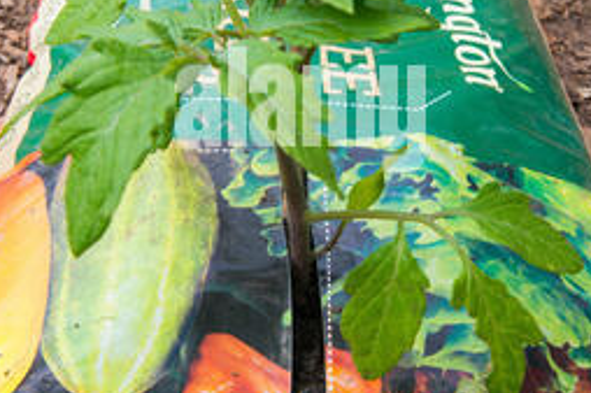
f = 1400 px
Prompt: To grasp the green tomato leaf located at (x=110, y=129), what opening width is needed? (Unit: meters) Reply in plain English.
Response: About 0.058 m.

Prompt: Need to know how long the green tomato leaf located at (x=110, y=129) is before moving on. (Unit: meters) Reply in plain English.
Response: Roughly 0.107 m.

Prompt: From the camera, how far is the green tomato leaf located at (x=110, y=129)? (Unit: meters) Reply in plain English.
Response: Somewhere near 0.715 m.

